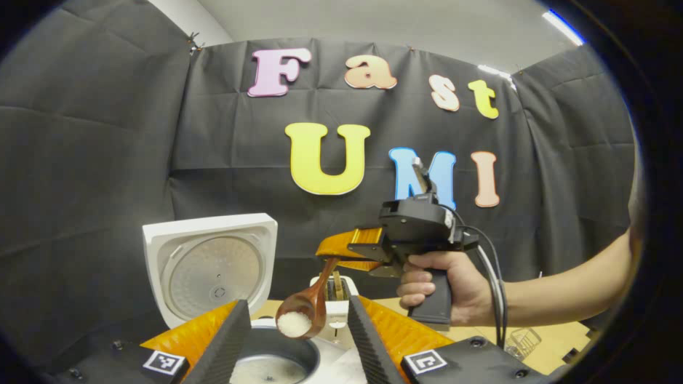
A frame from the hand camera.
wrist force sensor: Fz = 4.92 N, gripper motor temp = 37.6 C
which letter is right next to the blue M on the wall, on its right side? The orange I
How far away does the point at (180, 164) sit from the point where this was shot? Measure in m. 0.790
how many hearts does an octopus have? Three hearts
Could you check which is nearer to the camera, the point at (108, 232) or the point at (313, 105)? point at (108, 232)
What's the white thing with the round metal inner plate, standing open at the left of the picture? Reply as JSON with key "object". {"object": "rice cooker lid"}
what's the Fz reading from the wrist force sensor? The wrist force sensor reads Fz = 4.92 N.
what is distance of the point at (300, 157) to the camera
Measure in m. 0.890
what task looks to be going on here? Someone is using a hand-held gripper to scoop rice with a wooden spoon at a rice cooker.
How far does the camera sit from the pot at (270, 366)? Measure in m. 0.362
